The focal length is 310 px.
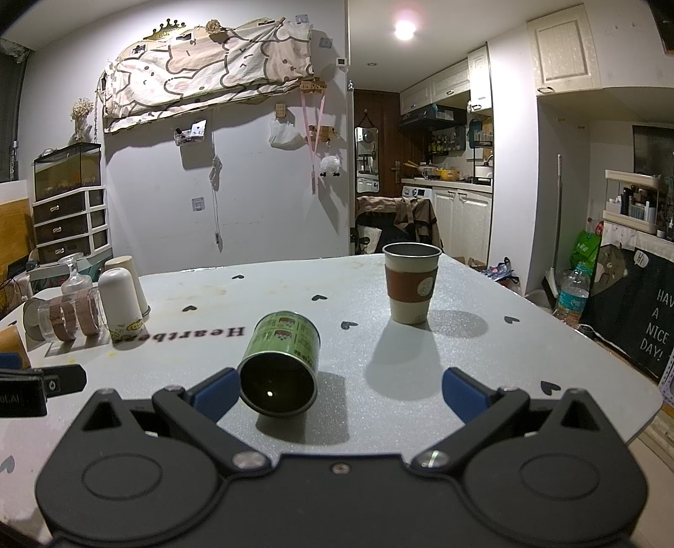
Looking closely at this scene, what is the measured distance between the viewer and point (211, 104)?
3.372ft

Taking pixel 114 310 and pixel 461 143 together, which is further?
pixel 461 143

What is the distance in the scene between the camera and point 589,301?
1.238m

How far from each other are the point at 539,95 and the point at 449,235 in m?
1.450

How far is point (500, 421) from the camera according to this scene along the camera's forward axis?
0.067 m

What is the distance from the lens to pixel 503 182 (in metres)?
1.704

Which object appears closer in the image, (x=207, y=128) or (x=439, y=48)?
(x=207, y=128)

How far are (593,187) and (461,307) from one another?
1.837 meters

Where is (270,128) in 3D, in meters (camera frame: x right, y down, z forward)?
(-0.300, -0.679, 1.148)

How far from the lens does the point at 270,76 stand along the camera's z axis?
1.035 metres

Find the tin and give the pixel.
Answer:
(280, 365)

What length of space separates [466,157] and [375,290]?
2.783m

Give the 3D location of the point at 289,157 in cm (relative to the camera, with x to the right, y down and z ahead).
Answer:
(-22.3, -56.2, 121.2)

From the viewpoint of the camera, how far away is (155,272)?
4.104 feet

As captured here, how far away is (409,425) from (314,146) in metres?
1.204

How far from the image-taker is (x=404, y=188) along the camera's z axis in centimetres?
319.4

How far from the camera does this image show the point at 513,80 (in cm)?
135.0

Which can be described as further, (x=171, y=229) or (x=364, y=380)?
(x=171, y=229)
